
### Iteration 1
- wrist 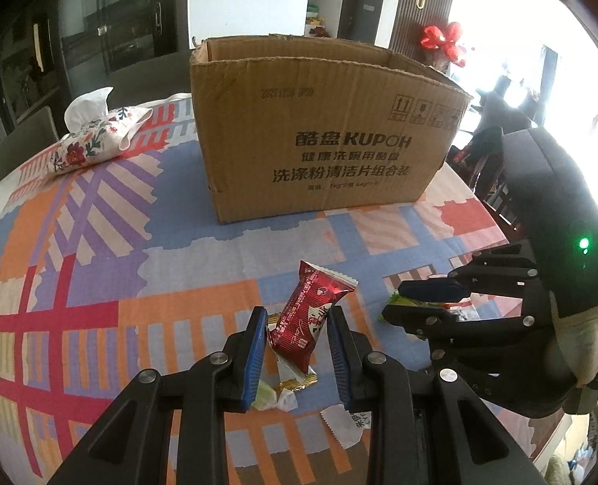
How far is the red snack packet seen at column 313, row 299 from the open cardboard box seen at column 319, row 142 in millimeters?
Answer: 115 mm.
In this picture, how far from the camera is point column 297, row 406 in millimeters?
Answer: 137 mm.

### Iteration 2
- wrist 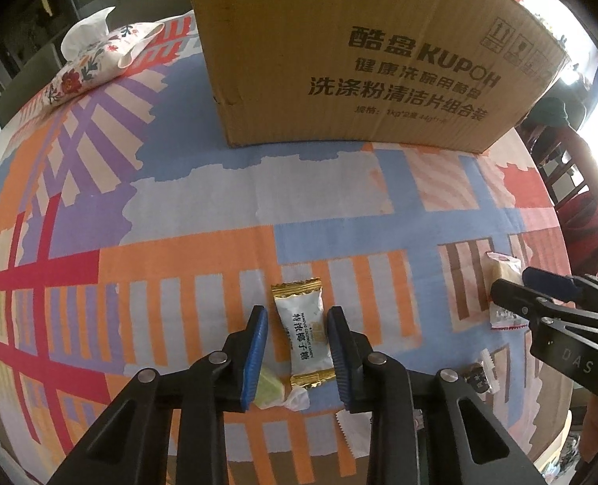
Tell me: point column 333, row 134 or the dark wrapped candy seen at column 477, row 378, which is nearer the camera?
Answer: The dark wrapped candy seen at column 477, row 378.

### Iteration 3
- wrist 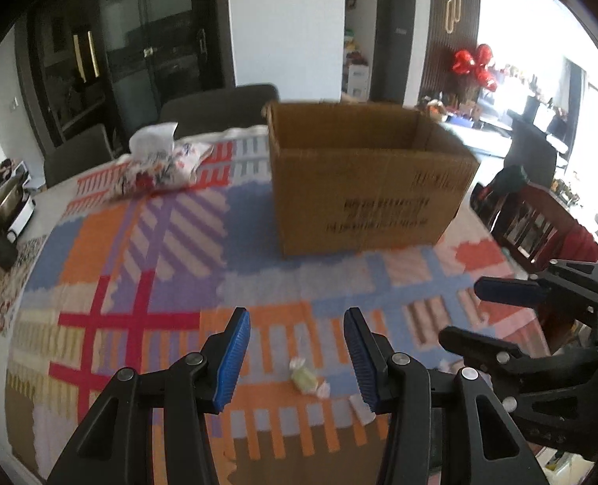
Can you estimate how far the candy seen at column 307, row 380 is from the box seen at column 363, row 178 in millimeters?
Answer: 196 mm.
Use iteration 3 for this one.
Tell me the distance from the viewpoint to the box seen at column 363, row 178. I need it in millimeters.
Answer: 214 mm.

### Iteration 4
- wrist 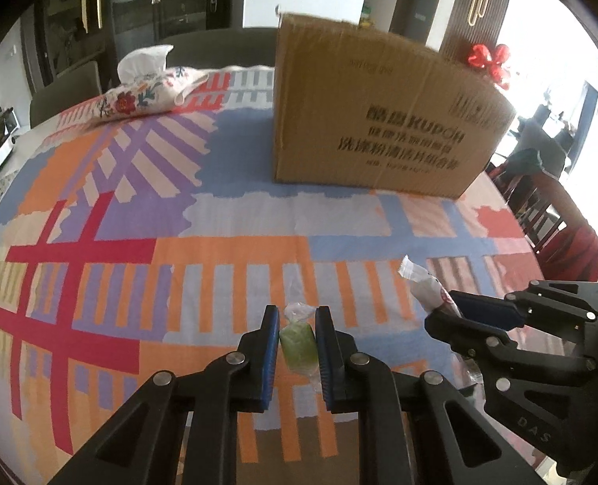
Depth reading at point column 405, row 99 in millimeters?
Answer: 150 mm.
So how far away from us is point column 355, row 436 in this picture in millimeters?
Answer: 115 mm.

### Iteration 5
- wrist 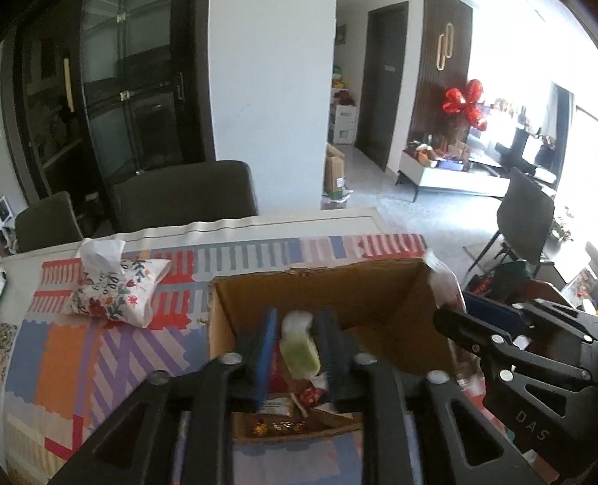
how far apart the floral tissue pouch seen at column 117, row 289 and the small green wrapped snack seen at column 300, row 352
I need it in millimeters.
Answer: 350 mm.

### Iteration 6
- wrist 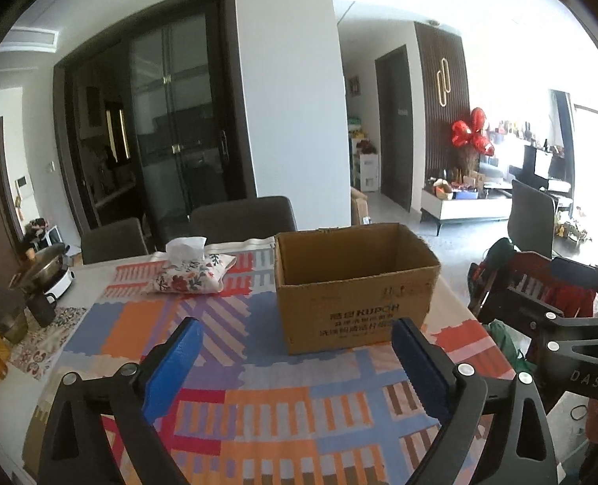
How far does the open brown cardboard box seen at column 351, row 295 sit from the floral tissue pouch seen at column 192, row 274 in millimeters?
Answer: 375 mm.
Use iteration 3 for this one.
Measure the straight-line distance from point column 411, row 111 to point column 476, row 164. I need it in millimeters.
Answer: 144 mm.
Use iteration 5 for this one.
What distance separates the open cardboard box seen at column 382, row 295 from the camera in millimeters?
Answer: 277 mm.
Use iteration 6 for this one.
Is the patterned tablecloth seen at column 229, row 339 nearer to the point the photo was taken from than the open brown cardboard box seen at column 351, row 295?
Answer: No.
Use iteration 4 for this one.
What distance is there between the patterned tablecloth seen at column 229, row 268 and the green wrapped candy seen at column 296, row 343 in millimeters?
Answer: 84 mm.
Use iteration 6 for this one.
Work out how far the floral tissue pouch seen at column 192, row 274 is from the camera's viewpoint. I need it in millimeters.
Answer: 511 mm.
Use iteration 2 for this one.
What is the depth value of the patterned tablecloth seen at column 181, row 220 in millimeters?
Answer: 139 mm.
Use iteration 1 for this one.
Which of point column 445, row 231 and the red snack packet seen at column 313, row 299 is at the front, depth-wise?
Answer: The red snack packet seen at column 313, row 299.
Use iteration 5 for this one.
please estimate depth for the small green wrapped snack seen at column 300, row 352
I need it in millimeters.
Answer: 110 mm.
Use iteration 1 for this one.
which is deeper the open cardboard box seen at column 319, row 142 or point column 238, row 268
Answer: Point column 238, row 268.
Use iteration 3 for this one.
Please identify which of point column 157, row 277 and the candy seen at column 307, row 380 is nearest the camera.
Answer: The candy seen at column 307, row 380.
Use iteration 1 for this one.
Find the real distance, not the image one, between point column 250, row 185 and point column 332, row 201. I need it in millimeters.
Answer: 83 mm.
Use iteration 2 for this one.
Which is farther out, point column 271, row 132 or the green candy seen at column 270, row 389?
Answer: Point column 271, row 132.
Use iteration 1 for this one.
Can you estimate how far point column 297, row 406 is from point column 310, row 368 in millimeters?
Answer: 29 mm.
